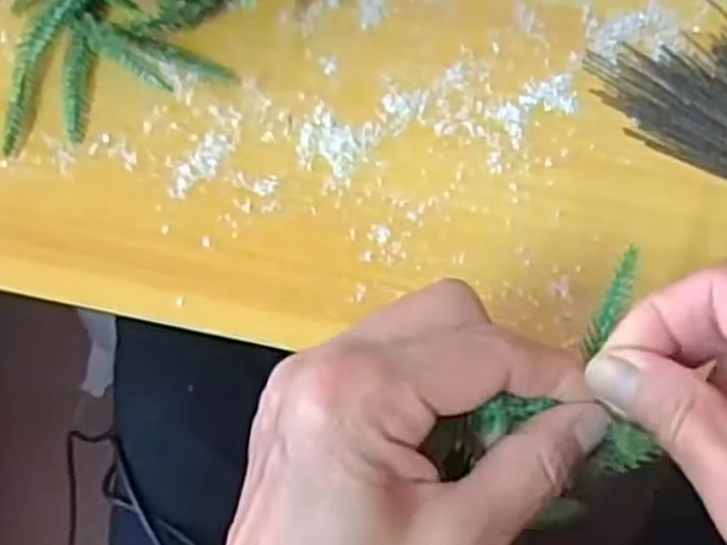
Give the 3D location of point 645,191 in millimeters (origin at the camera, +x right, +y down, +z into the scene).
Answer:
(118, -34, 336)

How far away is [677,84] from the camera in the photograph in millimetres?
339

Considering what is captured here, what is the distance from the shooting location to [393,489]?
0.656ft

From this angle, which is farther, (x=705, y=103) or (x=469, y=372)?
(x=705, y=103)

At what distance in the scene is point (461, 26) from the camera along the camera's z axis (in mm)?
366

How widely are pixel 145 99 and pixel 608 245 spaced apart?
0.697ft

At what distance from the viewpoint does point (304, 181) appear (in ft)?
1.209

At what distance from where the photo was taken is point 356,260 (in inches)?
14.00

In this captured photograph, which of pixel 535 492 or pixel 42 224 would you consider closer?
pixel 535 492

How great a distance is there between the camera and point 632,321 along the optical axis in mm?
214

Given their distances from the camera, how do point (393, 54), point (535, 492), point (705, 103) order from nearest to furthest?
point (535, 492), point (705, 103), point (393, 54)

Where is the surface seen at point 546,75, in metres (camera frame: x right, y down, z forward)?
(0.080, -0.085, 0.354)

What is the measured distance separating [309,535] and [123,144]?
245mm

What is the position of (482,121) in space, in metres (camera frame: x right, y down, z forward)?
(0.052, -0.065, 0.356)

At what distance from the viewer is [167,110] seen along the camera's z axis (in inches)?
15.32

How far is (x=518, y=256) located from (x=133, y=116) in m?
0.181

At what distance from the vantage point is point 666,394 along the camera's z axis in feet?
0.655

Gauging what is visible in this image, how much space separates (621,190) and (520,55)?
0.074 meters

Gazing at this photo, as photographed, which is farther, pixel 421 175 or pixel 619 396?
pixel 421 175

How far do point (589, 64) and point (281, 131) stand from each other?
0.451 ft

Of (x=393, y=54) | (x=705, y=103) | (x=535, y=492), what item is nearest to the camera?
(x=535, y=492)

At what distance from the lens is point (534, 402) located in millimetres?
231

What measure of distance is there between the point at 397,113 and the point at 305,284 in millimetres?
84
